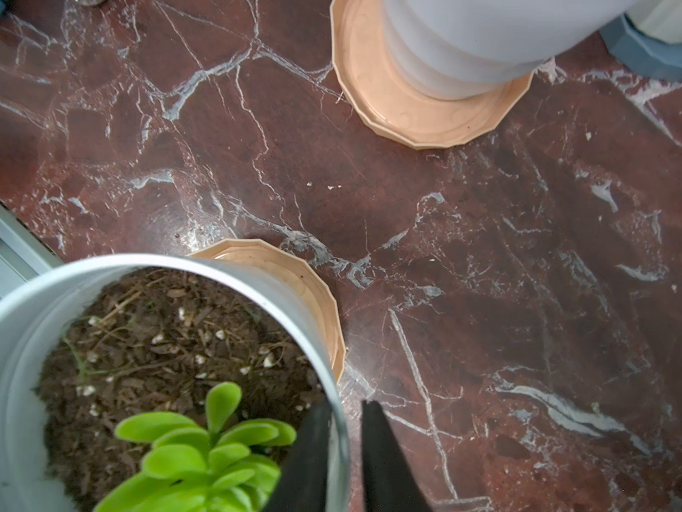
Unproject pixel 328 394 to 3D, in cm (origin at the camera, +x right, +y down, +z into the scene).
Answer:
(-0.4, 3.9, 8.9)

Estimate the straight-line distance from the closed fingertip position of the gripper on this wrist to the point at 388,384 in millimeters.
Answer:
130

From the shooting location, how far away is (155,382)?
11.7cm

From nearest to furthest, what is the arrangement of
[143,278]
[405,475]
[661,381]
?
[405,475] < [143,278] < [661,381]

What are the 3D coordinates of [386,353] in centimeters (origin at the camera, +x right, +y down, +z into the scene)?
(3.4, 6.7, 21.3)

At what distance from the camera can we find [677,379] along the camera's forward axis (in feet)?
0.705

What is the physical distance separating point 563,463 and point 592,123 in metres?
0.237

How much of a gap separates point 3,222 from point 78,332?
6.85 inches

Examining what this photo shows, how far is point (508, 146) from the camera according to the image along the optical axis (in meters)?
0.205

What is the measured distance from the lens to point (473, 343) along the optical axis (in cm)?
21.3

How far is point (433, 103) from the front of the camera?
20.1cm

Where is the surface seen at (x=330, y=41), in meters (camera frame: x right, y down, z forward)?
(-0.008, -0.141, 0.200)

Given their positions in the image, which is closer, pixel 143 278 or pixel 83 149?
pixel 143 278

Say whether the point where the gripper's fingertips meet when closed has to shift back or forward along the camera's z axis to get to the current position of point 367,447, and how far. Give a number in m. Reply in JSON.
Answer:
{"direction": "back", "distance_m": 0.022}

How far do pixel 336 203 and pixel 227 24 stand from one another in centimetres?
13.9

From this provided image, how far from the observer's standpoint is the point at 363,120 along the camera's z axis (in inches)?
7.53

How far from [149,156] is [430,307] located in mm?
226

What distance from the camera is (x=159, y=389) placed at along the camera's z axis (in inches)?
4.59

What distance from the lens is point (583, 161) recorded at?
0.206 m

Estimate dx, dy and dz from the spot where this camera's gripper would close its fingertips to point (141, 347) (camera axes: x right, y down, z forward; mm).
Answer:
(-82, -15, 21)

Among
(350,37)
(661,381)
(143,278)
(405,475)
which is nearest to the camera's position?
(405,475)

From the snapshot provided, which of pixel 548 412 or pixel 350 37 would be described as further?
pixel 548 412

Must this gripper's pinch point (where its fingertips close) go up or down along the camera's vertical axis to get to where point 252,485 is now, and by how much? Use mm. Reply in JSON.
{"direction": "down", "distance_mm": 25}

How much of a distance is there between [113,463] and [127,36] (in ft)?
0.796

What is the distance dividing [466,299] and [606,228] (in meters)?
0.114

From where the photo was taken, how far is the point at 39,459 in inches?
4.45
